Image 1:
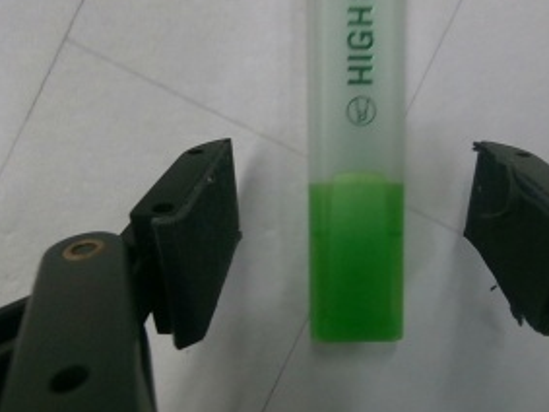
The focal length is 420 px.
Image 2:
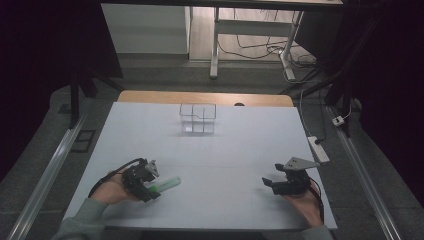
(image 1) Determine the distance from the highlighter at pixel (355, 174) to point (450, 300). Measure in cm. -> 4.5
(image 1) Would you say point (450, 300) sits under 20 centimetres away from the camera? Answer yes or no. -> Yes.
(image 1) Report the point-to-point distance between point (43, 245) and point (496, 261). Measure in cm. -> 11.8
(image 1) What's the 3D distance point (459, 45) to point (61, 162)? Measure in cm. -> 11.4
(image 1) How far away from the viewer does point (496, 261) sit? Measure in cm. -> 8.8
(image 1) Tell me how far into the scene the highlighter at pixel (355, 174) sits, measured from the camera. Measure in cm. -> 10.8
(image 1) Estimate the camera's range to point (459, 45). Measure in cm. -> 11.1
